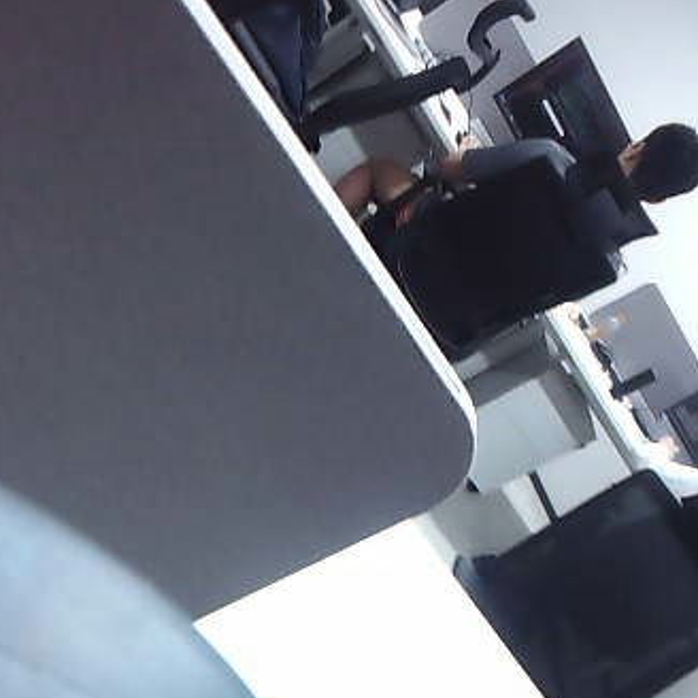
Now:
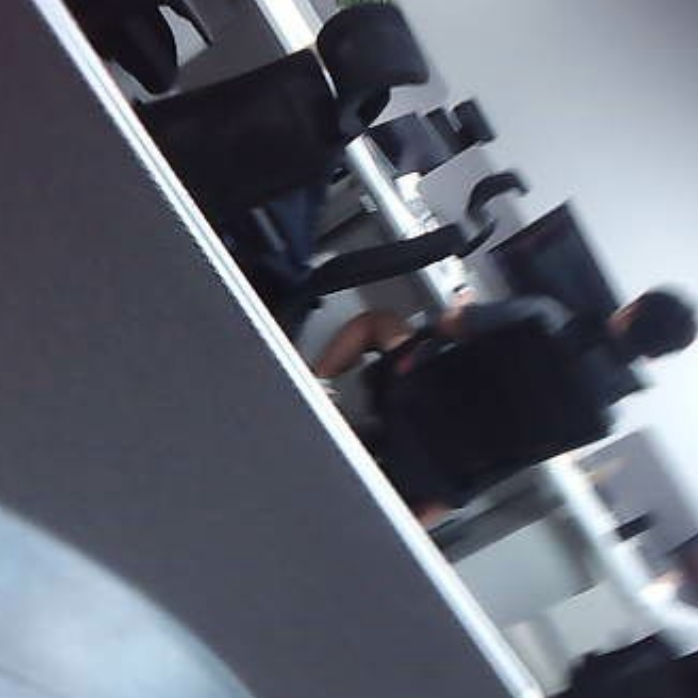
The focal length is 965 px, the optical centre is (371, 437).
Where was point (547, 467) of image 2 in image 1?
[550, 318]
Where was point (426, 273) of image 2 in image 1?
[428, 116]
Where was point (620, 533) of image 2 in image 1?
[619, 391]
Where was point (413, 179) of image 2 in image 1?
[415, 18]
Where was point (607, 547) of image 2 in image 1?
[606, 401]
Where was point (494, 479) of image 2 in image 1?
[497, 328]
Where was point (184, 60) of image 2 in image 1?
out of view
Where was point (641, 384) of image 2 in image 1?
[643, 231]
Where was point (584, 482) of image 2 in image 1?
[586, 337]
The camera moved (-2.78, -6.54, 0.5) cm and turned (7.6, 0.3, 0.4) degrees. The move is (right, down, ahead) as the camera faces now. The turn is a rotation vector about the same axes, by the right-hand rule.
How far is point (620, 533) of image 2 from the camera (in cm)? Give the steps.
In image 1: (619, 391)
Lens distortion: small
With the camera's turn undone = (619, 391) rotated by (-7.6, -0.3, -0.4) degrees = (614, 517)
Disparity in y = 517 - 533 = -16 px
Pixels from centre = 517 - 437 = 80 px
Depth = (focal length * move down - pixels from centre * move ahead) / disparity = (965 * (-6.54) - 80 * 0.5) / (-16) = (-6311.1 - 40) / (-16) = -6351.1 / (-16) = 396.9 cm
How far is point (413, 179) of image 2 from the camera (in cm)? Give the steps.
In image 1: (415, 18)
Lens distortion: small
With the camera's turn undone = (415, 18) rotated by (-7.6, -0.3, -0.4) degrees = (406, 162)
Disparity in y = 162 - 179 = -17 px
Pixels from centre = 162 - 437 = -275 px
Depth = (focal length * move down - pixels from centre * move ahead) / disparity = (965 * (-6.54) - (-275) * 0.5) / (-17) = (-6311.1 - (-137.5)) / (-17) = -6173.6 / (-17) = 363.2 cm
